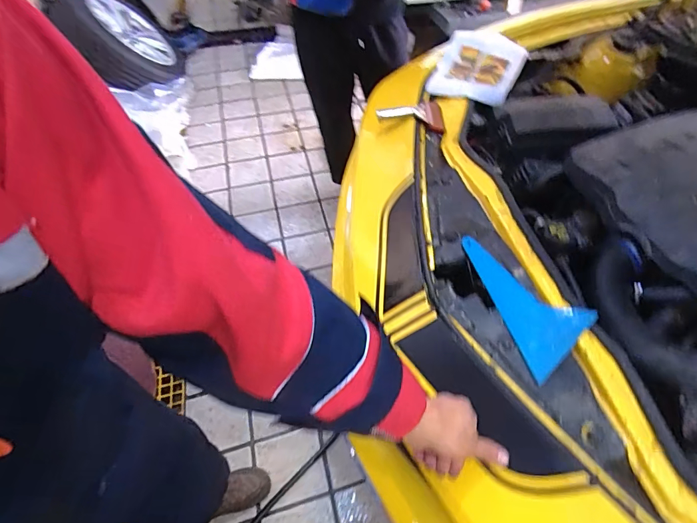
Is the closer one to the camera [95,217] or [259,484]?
[95,217]

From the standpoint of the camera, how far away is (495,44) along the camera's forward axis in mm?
1105

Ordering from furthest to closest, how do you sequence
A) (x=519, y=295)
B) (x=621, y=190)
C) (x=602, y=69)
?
(x=602, y=69) > (x=621, y=190) > (x=519, y=295)

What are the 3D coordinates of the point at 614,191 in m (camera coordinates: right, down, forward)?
(0.553, -0.144, 0.776)

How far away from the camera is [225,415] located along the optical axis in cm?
140.9

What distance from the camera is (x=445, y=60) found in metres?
1.128

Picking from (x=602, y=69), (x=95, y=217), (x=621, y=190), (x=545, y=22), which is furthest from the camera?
(x=545, y=22)

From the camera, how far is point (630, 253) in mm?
717

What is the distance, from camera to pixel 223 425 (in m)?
1.400

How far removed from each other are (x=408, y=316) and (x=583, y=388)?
28.6 centimetres

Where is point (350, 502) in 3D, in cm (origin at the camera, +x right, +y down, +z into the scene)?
(1.2, 71.1, 118.9)

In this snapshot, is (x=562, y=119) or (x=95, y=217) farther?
(x=562, y=119)

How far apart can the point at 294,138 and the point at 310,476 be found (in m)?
1.962

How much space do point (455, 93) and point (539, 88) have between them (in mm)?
230

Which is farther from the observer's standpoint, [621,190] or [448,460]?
[621,190]

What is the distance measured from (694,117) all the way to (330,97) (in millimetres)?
1288

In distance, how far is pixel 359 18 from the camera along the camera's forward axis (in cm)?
126.7

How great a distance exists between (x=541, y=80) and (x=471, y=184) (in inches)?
19.33

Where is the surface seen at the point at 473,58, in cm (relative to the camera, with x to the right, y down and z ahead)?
(35.9, -57.8, 110.6)

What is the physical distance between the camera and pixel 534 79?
3.528 feet

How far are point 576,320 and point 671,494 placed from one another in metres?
0.243

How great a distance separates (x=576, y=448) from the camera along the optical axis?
50.4 centimetres

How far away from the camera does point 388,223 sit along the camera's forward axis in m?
0.864
